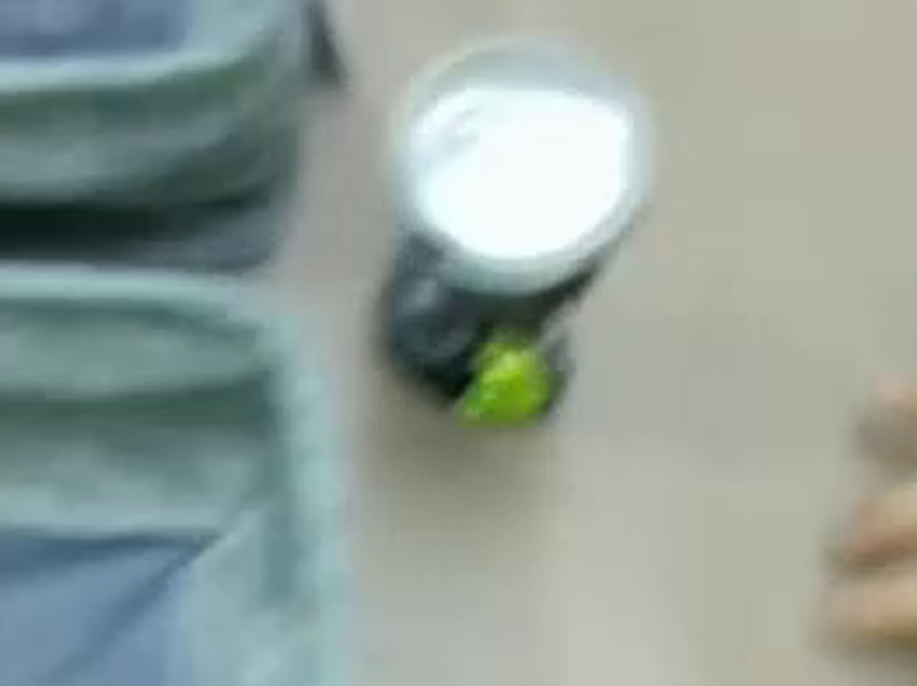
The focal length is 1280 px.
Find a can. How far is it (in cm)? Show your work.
Position in the image: (519, 141)
Endpoints: (394, 179), (600, 268)
Size in the image = √((600 − 394)² + (268 − 179)²) = 224 px
Physical size ≈ 4.7 cm
Distance from the camera = focal length × physical size ÷ size in the image = 1280 × 4.7 ÷ 224 = 26.9 cm
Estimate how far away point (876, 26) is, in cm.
46.1
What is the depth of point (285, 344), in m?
0.277
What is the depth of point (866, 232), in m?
0.419
